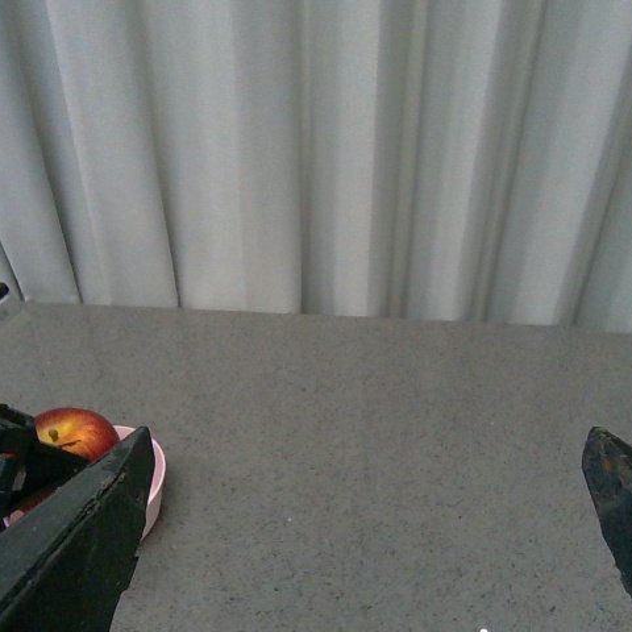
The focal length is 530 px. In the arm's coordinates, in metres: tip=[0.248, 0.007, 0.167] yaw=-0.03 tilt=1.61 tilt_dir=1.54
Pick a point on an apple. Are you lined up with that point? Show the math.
Apple: at (79, 431)
Where the gripper would land, going straight down: below the picture
Error right in the picture: about -0.186 m
Error up in the picture: about 0.224 m
Picture right, in the arm's axes = (cos(yaw), sin(yaw)) = (cos(-0.03), sin(-0.03)) = (1.000, -0.030)
Picture up, in the arm's axes = (-sin(yaw), cos(yaw)) = (0.030, 1.000)
Move = error right * picture right + error up * picture up = -0.186 * (1.000, -0.030) + 0.224 * (0.030, 1.000) = (-0.179, 0.230) m
Target = tip + move = (0.248, 0.007) + (-0.179, 0.230) = (0.069, 0.237) m
Distance to move = sqrt((-0.179)^2 + 0.230^2) = 0.291 m
Lined up (within 0.02 m)? 0.291 >= 0.02, so no
